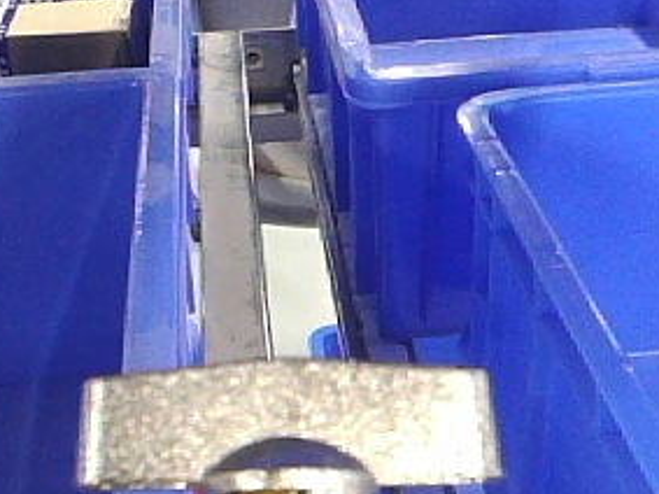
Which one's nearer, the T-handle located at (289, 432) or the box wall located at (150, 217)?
The T-handle
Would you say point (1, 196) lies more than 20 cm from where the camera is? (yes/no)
Yes
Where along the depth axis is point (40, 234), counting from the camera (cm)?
About 56.3 cm
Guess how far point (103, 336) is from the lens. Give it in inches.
About 23.6 in
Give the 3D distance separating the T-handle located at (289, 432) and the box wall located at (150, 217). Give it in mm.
About 315 mm
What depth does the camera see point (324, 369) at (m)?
About 0.127 m
